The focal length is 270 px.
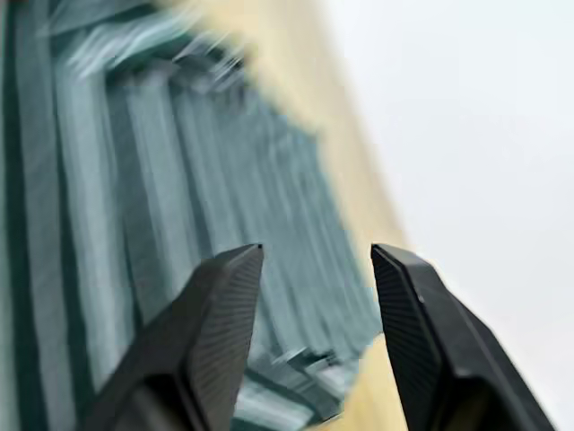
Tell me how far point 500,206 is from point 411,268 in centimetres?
65.5

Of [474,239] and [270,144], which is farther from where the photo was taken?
[474,239]

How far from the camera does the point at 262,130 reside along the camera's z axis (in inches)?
12.55

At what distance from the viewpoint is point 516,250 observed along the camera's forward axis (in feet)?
1.865

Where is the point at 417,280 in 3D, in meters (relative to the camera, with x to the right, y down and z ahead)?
(0.032, 0.012, 0.068)

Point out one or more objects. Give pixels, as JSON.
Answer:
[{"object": "striped cloth", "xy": [134, 180]}]

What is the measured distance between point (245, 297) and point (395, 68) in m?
0.730

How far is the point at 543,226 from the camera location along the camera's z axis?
1.785 ft

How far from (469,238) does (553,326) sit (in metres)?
0.232

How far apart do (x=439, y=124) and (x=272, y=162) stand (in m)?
0.490

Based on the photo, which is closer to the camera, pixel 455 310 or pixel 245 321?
pixel 455 310

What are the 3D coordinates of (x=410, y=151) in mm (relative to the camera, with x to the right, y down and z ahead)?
(284, -187, 644)

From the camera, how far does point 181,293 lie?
66 millimetres

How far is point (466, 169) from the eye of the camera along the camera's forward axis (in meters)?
0.598

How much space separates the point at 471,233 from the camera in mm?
604

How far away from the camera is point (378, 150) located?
26.49 inches

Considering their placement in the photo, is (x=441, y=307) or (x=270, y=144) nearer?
(x=441, y=307)

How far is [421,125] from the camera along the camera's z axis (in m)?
0.629
